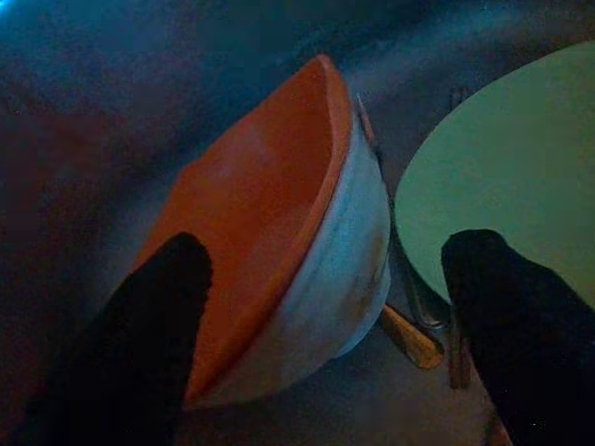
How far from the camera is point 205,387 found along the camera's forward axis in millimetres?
116

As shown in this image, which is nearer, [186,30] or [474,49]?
[186,30]

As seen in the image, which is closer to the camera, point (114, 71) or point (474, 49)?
point (114, 71)

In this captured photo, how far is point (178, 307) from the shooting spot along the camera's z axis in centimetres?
8.0

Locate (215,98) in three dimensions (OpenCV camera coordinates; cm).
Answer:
(-5.8, -8.7, 28.2)

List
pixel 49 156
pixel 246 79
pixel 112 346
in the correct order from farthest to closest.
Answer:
pixel 246 79 → pixel 49 156 → pixel 112 346

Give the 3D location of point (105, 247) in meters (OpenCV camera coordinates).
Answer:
(-0.128, 0.017, 0.264)

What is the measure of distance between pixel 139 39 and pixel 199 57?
1.52 inches

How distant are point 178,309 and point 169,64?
0.715ft

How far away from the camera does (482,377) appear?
0.08 meters

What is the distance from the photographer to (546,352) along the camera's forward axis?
0.06 m

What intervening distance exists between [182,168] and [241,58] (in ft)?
0.29

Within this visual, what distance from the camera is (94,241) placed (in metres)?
0.26

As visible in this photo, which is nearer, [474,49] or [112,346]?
[112,346]

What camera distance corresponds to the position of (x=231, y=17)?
255 mm

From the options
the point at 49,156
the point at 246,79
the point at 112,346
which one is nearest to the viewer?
the point at 112,346

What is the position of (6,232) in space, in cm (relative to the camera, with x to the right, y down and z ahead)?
(-15.7, 0.5, 21.2)

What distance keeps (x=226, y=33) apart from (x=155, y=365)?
0.795 feet

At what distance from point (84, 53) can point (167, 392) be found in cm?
22.5

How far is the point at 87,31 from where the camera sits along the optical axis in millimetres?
223

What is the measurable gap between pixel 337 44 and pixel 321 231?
22.7 centimetres

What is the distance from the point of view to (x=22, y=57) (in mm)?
213

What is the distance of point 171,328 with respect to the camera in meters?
0.08
